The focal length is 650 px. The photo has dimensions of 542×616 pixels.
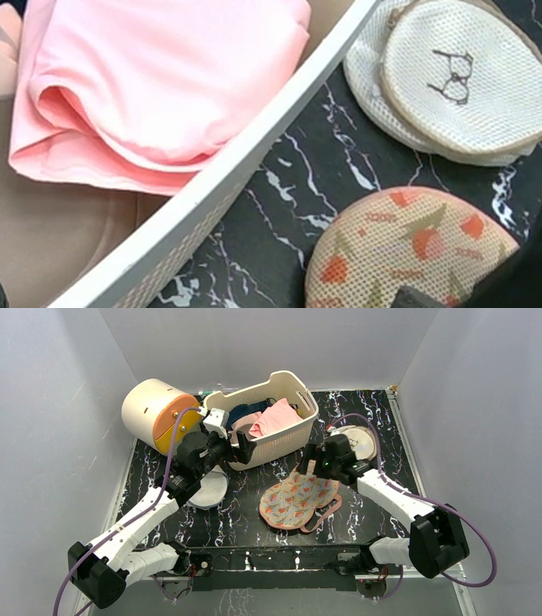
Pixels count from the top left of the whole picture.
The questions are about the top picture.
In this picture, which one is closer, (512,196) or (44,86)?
(44,86)

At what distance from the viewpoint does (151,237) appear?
8.90 inches

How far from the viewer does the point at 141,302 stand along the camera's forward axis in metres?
0.35

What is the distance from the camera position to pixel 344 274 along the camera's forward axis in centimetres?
42.2

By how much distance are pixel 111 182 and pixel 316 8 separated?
0.19 m

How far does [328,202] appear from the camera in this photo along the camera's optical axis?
1.648ft

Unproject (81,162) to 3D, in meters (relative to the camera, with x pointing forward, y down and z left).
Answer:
(0.318, 0.004, 0.095)

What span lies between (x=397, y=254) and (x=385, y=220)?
0.092 feet

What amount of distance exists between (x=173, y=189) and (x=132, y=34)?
87mm

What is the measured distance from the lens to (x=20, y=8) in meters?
0.42

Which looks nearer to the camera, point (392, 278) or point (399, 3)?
point (392, 278)

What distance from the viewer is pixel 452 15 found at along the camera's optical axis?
612 mm

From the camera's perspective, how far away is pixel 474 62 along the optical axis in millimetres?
600

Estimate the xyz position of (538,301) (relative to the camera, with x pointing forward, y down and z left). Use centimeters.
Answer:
(29.4, 6.6, -11.8)

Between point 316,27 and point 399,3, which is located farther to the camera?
point 399,3

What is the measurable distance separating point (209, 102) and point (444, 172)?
26.9 centimetres

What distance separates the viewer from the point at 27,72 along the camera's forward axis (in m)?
0.32
